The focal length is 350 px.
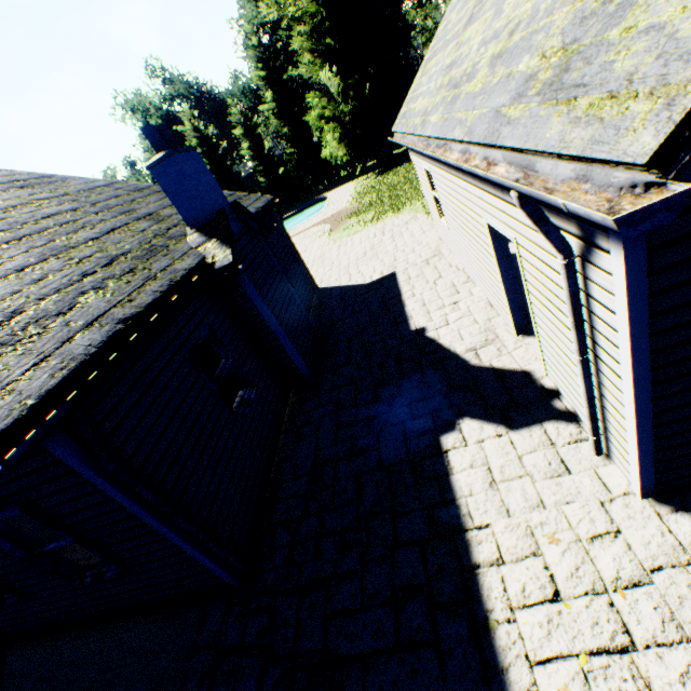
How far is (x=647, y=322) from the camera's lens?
2.39m

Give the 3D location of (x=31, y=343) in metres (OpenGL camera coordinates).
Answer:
(-3.21, 0.02, -3.54)

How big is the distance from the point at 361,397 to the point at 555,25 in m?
5.51

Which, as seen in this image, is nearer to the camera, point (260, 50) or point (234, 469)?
point (234, 469)

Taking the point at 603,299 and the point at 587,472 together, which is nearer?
the point at 603,299

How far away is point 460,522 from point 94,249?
21.8 feet

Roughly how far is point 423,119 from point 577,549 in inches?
271

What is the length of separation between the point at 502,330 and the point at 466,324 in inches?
31.6

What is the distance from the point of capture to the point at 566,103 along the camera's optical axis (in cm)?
206

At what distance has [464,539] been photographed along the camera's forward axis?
153 inches

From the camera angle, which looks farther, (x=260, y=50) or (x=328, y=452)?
(x=260, y=50)

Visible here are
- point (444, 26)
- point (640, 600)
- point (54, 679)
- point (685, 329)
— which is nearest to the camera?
point (685, 329)

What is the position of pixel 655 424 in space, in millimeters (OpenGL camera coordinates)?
(2623, -671, -2920)

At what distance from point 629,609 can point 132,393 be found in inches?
211

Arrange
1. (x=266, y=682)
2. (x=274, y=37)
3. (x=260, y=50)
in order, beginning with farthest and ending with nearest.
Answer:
1. (x=274, y=37)
2. (x=260, y=50)
3. (x=266, y=682)

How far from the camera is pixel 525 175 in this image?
8.29ft

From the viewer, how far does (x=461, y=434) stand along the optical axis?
5.00 metres

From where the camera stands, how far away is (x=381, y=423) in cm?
591

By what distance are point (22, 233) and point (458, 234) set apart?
8102 mm

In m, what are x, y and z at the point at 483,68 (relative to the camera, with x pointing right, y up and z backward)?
(1.59, 3.20, -3.99)

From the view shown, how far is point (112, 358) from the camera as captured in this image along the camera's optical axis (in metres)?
3.60

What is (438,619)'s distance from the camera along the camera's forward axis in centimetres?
341

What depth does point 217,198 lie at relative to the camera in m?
6.89
